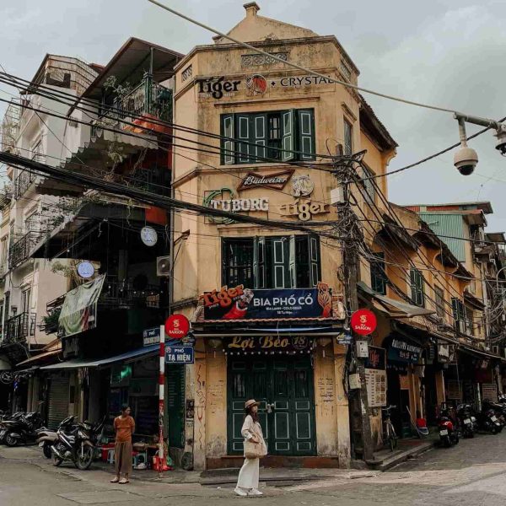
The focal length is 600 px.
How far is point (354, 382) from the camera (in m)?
14.30
